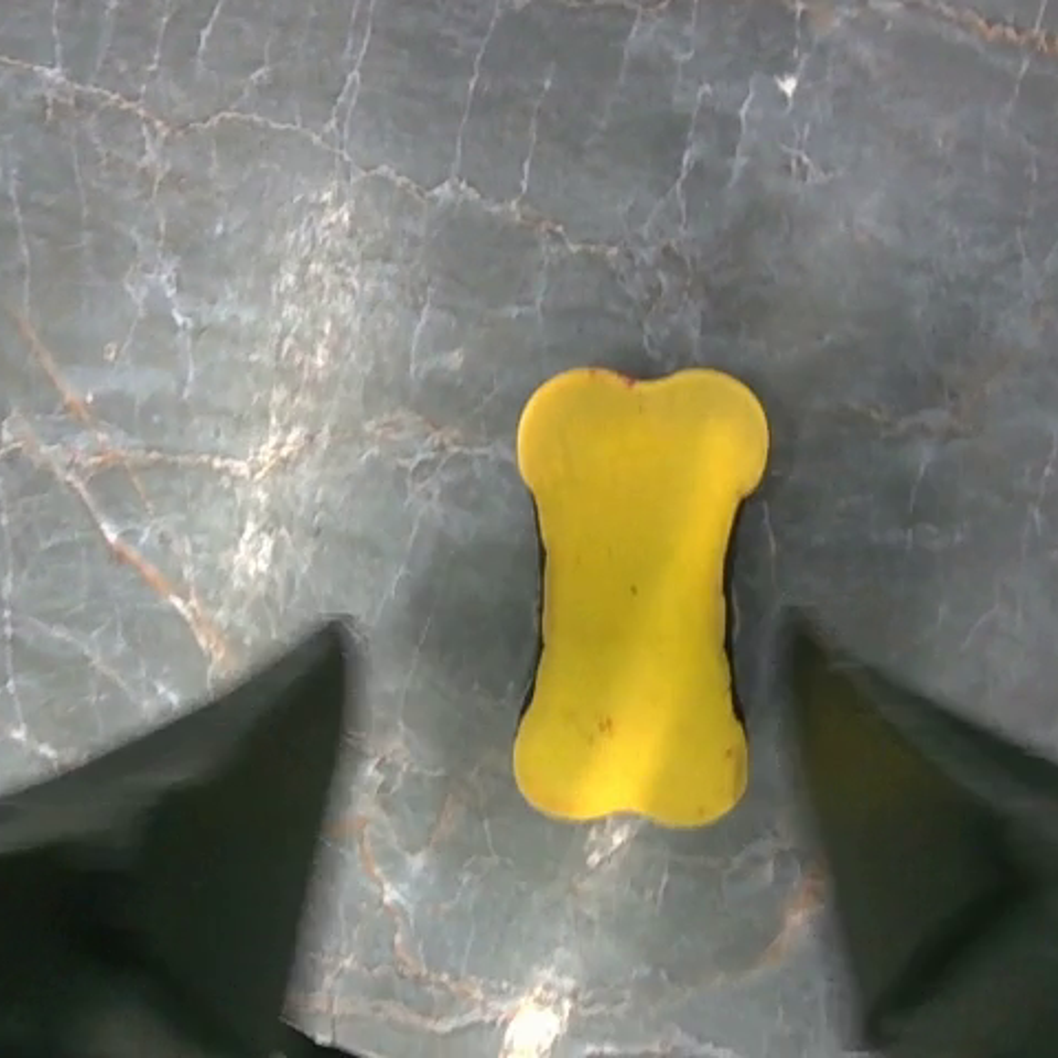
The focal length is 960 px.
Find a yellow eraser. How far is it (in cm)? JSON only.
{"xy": [642, 452], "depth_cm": 14.2}
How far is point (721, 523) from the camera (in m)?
0.143
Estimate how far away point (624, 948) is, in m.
0.179
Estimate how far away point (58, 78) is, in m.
0.156
